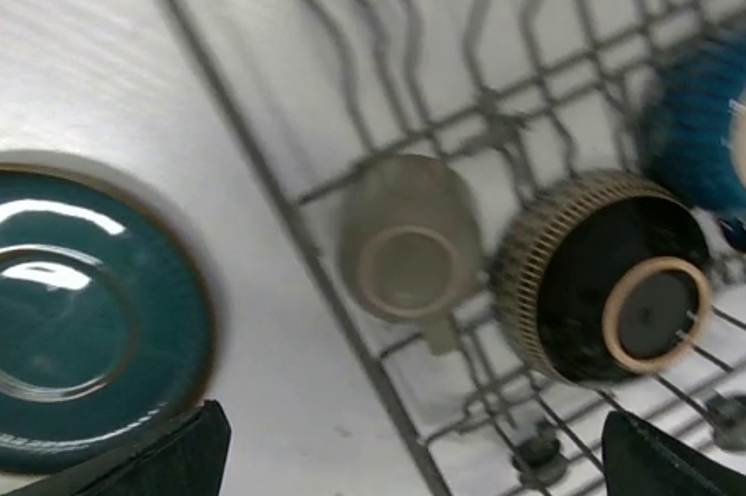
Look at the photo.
**Starting from the middle of the photo, should the arm slide right or left to touch the dark bowl at (599, 274)?**
right

**If the rack at (503, 56) must end up exactly halfway across the photo, which way does it travel, right or left?**
left

**From the point of view of a person staring straight into this camera, is the dark bowl at (599, 274) toward their left or right?**
left

**Gust hitting the rack at (503, 56) on its centre-facing side: would it move right or left in the photo?**
right

